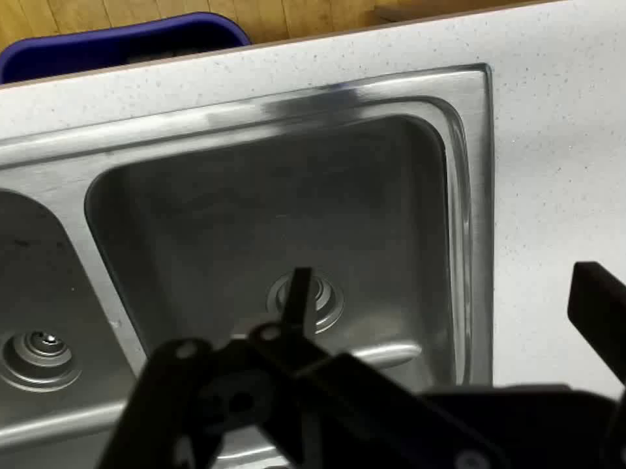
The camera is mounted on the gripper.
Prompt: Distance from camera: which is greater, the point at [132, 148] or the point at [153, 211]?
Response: Of the point at [132, 148] and the point at [153, 211], the more distant from the viewpoint is the point at [153, 211].

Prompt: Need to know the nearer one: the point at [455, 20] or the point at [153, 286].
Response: Measured from the camera, the closer of the point at [455, 20] and the point at [153, 286] is the point at [455, 20].

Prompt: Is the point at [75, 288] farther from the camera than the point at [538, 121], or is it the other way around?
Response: Between the point at [538, 121] and the point at [75, 288], the one that lies farther from the camera is the point at [75, 288].

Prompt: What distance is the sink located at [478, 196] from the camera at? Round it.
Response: Looking through the camera, the sink located at [478, 196] is about 49 cm away.

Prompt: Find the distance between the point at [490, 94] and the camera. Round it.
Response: Relative to the camera, the point at [490, 94] sits at a depth of 44 cm.

